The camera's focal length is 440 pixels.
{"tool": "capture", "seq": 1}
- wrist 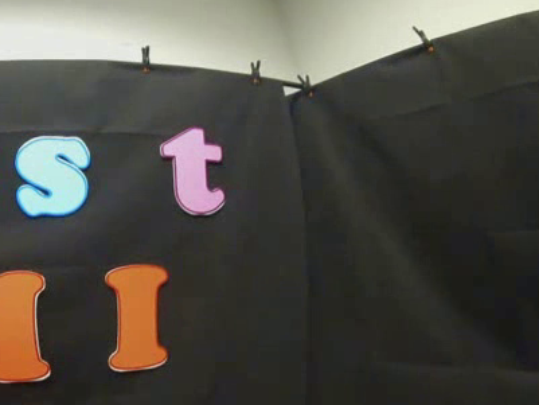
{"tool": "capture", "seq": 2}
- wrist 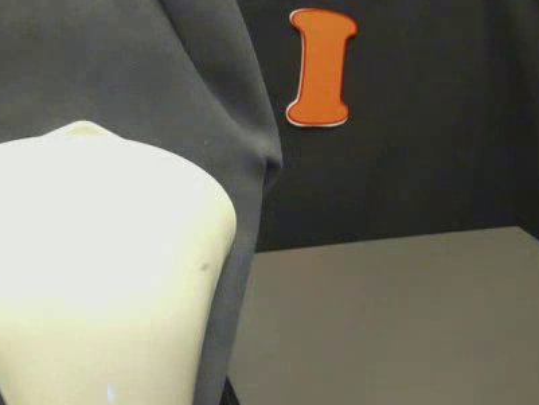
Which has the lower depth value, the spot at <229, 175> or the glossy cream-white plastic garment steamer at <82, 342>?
The glossy cream-white plastic garment steamer at <82, 342>.
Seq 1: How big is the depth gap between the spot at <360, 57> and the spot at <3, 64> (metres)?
0.57 metres.
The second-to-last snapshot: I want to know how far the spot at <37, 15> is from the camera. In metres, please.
1.40 metres.
